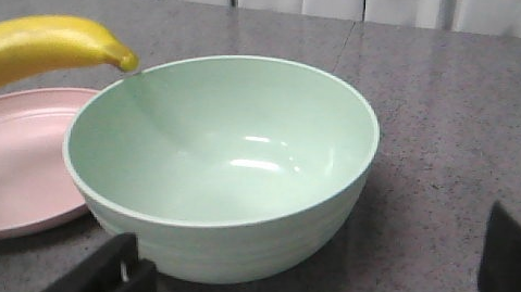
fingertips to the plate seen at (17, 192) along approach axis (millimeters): 276
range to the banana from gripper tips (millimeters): 316
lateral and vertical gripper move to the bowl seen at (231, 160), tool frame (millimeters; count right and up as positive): (-64, -112)
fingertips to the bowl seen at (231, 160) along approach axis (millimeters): 300
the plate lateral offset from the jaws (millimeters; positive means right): -228
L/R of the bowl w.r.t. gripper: left
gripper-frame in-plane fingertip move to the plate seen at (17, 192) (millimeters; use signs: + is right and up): (-228, -130)
